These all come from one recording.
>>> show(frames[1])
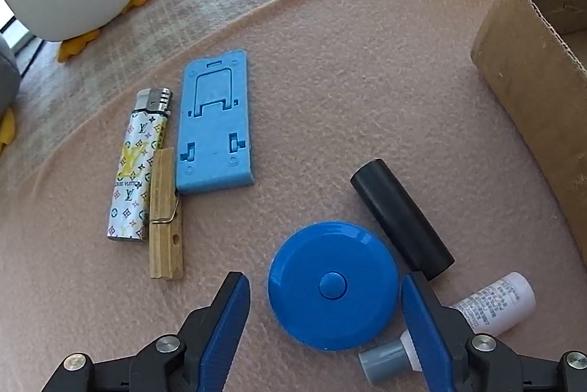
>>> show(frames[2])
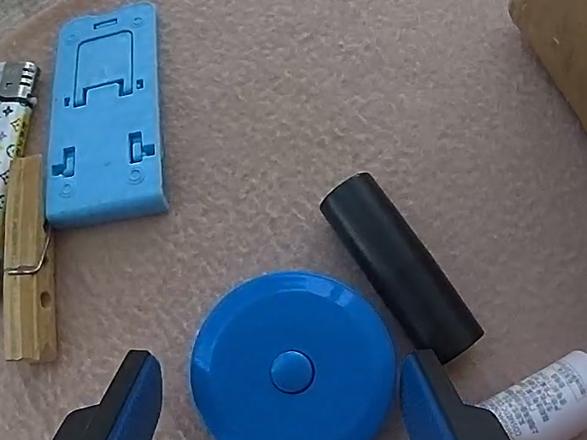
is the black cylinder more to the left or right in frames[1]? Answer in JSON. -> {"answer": "right"}
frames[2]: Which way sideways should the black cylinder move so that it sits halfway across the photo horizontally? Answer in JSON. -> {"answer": "left"}
